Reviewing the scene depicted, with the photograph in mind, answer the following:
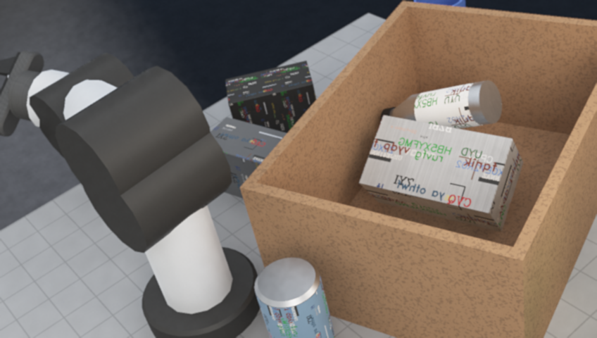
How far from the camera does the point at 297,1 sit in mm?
3276

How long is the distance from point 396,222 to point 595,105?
0.257m

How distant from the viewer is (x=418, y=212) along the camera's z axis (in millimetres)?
1005

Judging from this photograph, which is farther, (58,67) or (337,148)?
(58,67)

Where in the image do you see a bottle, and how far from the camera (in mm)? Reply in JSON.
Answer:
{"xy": [453, 106], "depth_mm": 959}

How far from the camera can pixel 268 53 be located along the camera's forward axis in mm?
2991

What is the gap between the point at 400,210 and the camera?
101.4 centimetres

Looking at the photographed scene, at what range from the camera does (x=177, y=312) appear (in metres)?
0.906

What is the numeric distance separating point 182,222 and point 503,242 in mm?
376

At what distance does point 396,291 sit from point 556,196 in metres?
0.183

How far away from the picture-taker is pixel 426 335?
834 mm

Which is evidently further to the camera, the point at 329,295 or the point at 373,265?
the point at 329,295

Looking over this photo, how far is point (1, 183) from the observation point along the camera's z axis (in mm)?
2664

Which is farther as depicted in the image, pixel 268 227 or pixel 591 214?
pixel 591 214

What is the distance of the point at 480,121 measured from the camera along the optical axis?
3.112ft

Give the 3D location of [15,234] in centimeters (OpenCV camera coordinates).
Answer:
(-39.6, 9.2, 112.7)

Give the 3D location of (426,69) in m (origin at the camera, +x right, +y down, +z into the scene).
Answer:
(0.178, -0.138, 1.120)

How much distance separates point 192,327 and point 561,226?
15.88 inches
